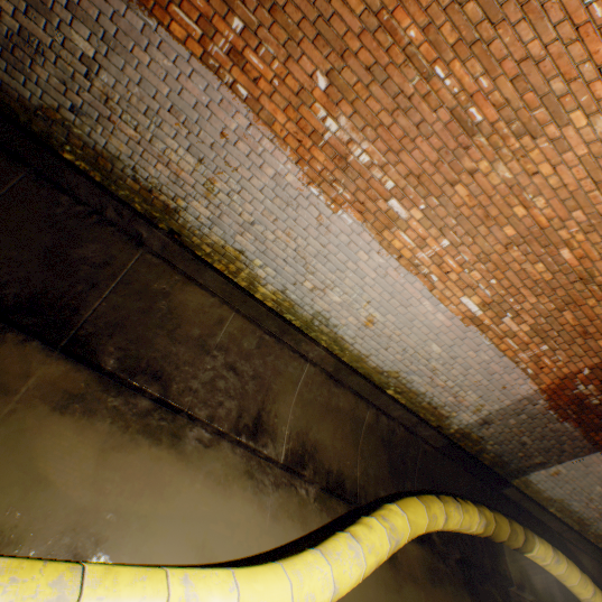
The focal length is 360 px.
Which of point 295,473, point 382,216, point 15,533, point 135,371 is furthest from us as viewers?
point 295,473

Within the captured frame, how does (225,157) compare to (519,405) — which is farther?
(519,405)

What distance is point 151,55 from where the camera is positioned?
307cm

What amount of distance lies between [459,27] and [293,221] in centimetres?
214

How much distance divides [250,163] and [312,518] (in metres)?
3.88

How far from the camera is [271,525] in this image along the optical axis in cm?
366

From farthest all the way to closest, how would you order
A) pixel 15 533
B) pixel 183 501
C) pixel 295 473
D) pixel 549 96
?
pixel 295 473, pixel 183 501, pixel 549 96, pixel 15 533

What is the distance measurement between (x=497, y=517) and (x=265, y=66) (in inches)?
264

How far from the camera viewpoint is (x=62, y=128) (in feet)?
11.5

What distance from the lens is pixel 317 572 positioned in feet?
9.38

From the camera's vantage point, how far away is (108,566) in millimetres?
2075

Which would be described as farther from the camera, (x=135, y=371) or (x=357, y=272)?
(x=357, y=272)

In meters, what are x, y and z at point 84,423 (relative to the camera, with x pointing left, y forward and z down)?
(1.80, 3.04, 1.01)

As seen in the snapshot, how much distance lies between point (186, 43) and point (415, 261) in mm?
3037

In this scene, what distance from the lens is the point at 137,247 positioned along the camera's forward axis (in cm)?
398

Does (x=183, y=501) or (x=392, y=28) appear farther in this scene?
(x=183, y=501)

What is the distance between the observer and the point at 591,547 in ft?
25.9

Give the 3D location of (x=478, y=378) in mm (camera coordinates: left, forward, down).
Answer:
(-2554, 5140, 1110)

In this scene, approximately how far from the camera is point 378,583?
13.6ft

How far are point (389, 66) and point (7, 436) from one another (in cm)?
403

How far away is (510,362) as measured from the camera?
4.90 m

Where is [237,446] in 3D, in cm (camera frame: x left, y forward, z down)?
(69, 392, 157)

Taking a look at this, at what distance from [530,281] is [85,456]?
4690 mm
